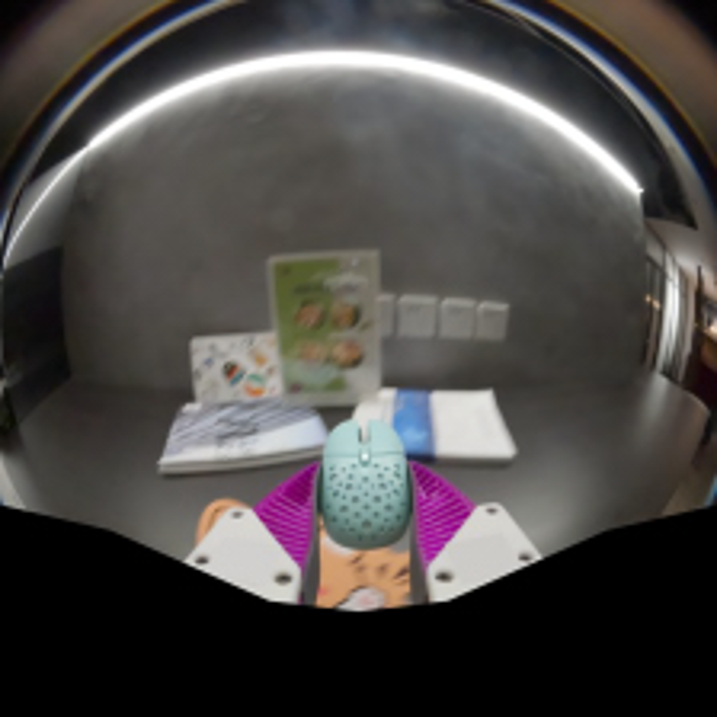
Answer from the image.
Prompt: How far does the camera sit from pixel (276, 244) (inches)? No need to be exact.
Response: about 22 in

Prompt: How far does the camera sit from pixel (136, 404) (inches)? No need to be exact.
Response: about 21 in

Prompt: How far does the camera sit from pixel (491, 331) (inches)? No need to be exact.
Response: about 26 in

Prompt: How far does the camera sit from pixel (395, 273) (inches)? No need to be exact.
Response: about 24 in

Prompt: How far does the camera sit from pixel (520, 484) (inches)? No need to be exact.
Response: about 14 in

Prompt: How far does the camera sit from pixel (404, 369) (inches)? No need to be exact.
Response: about 26 in

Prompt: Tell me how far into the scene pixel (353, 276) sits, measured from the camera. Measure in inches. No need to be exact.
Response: about 20 in

